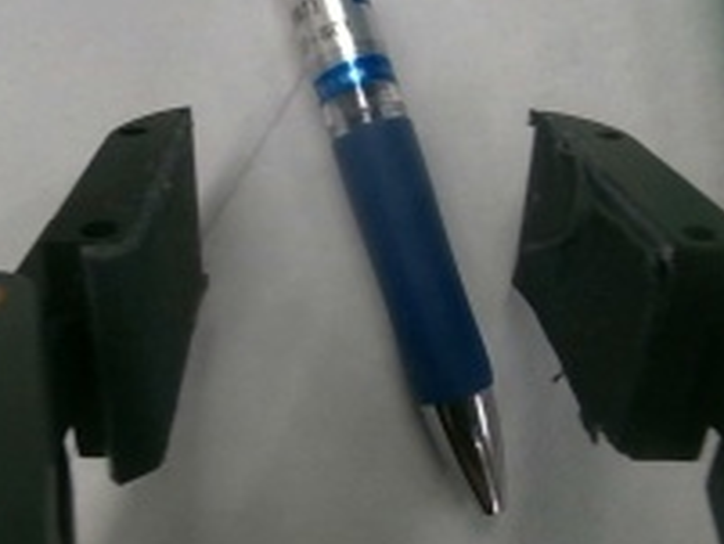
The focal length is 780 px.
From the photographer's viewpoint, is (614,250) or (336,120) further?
(336,120)

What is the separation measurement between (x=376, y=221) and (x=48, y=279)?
1.80 inches

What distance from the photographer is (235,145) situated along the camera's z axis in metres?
0.12

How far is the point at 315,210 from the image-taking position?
11.4 centimetres

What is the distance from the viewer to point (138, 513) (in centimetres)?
10.8

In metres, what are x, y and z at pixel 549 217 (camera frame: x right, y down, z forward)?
(0.023, -0.007, 0.097)

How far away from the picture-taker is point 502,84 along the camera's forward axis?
11.8cm

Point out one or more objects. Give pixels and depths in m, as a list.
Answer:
- blue pen [383,156]: 0.106 m

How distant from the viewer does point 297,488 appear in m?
0.11

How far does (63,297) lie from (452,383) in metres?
0.05

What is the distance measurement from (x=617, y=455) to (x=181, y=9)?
9.2 centimetres

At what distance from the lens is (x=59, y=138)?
4.44 inches

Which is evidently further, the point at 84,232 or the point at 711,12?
the point at 711,12

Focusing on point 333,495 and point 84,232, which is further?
point 333,495

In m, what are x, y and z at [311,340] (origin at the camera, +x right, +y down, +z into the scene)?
(-0.007, 0.010, 0.112)

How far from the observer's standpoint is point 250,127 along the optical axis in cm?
11.5

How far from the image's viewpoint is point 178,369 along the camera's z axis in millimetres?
89

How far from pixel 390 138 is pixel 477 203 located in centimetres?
1.8
